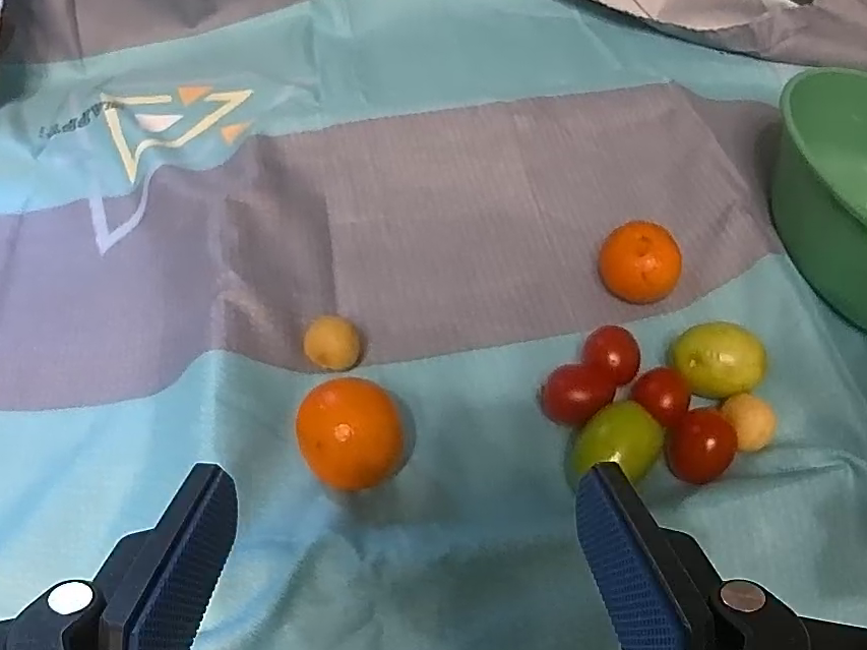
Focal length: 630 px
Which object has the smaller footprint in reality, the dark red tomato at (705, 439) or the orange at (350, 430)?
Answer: the dark red tomato
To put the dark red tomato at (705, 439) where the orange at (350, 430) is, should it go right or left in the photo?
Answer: left
